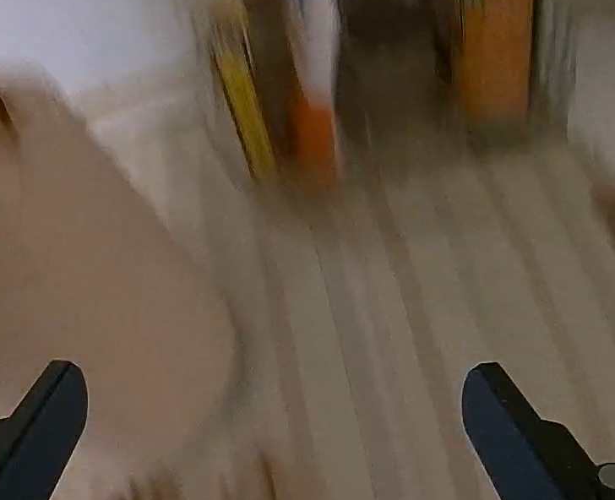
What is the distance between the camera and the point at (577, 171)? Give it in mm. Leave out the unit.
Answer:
349
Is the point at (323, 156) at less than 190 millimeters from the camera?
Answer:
No
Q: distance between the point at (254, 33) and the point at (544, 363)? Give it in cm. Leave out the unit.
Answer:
26.6
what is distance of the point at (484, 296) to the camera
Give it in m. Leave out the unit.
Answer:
0.320
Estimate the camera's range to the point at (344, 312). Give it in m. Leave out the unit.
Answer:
0.336
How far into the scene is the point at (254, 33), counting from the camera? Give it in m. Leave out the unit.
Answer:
0.291
